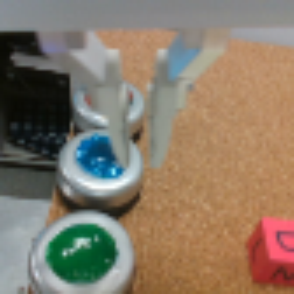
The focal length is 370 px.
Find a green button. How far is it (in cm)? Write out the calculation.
Pixel: (85, 253)
Edges: (61, 232), (103, 274)
Span in the image = √((103 − 61)² + (274 − 232)²) = 59 px
Real span ≈ 3.7 cm
Depth = focal length × real span ÷ span in the image = 370 × 3.7 ÷ 59 = 23.2 cm
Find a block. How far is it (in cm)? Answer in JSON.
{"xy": [271, 246], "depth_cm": 26.1}
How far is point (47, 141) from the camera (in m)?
1.68
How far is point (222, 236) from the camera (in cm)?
30.2
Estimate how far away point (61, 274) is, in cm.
22.2
